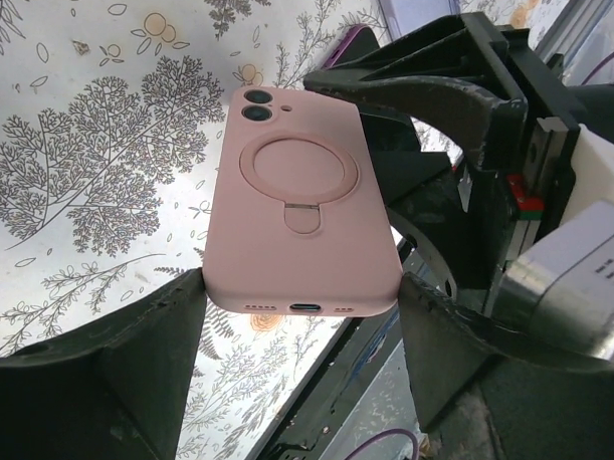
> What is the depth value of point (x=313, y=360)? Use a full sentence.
Measured from the camera, point (x=313, y=360) is 416 mm away.
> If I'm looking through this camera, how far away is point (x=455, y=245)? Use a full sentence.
The distance between the lens and point (x=455, y=245) is 171 mm.
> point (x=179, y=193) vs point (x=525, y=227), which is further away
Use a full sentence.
From the camera's viewpoint, the farther of point (x=179, y=193) and point (x=525, y=227) is point (x=179, y=193).
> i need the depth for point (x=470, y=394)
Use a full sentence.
The distance between the lens and point (x=470, y=394) is 83 mm.
